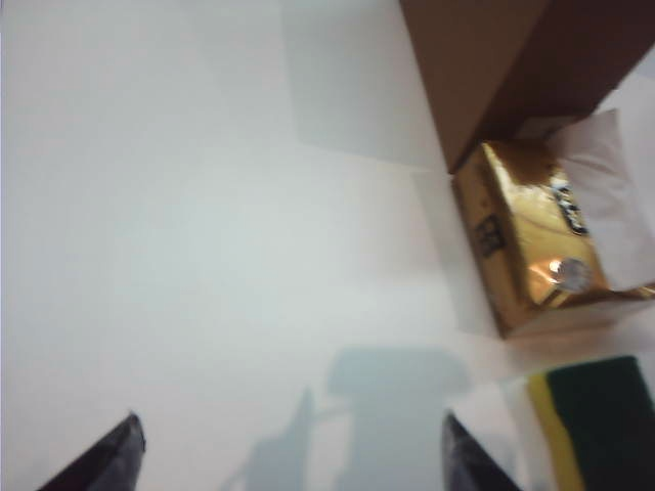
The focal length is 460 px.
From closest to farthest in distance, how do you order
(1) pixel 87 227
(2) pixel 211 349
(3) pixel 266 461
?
(3) pixel 266 461, (2) pixel 211 349, (1) pixel 87 227

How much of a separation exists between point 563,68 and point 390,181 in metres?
0.143

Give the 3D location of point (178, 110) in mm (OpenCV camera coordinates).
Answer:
(-128, -110, 378)

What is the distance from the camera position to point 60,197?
0.330 meters

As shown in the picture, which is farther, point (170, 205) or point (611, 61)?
point (170, 205)

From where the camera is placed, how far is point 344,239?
34.9 cm

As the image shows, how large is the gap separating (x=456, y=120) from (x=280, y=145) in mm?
142

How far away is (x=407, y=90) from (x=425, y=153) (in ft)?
0.232

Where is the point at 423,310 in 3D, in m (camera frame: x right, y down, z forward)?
(0.062, 0.046, 0.333)

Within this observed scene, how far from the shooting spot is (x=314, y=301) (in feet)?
1.064

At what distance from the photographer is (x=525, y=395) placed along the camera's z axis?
0.317 metres

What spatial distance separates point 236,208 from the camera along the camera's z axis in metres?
0.347

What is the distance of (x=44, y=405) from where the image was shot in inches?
10.70

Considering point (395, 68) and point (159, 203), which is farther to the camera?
point (395, 68)

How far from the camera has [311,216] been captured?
354mm

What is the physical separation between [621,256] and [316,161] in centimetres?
22.8

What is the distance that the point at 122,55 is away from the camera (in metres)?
0.394

